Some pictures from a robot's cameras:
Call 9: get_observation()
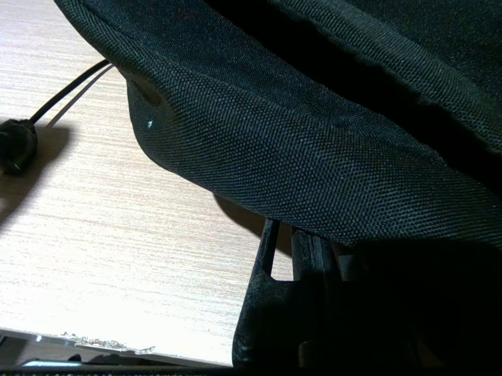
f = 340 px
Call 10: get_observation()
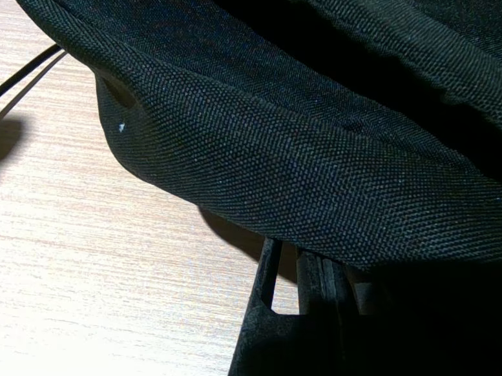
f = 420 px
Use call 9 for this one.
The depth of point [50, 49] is 32.4 centimetres.
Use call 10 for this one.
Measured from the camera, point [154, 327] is 21.0 centimetres away.
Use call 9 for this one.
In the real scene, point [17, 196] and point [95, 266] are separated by 8.3 centimetres, point to point.
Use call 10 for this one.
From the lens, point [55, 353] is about 20.6 centimetres away.
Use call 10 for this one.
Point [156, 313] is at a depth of 21.4 centimetres.
